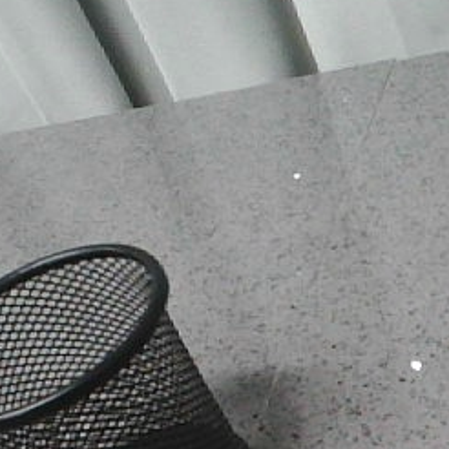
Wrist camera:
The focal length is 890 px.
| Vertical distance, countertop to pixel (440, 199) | 0.0 cm. |
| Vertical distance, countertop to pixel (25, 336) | 7.4 cm. |
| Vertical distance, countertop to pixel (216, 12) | 5.4 cm. |
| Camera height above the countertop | 24.5 cm. |
